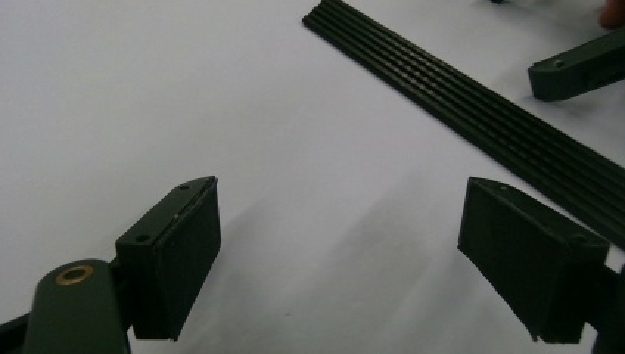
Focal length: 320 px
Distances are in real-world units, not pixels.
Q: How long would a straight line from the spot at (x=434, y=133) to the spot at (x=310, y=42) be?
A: 77 mm
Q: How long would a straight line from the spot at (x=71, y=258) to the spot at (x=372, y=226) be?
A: 100 mm
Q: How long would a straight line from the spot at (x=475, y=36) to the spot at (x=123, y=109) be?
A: 183 mm
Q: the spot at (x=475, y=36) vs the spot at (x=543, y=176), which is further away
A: the spot at (x=475, y=36)
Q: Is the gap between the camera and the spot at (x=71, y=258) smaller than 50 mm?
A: nope
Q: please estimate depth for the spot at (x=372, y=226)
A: 115 mm
